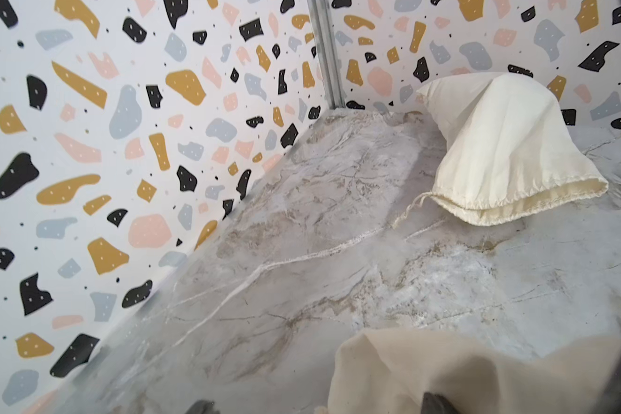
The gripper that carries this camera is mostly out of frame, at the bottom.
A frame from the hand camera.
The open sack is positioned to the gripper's right.
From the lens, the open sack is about 38.1 centimetres away.
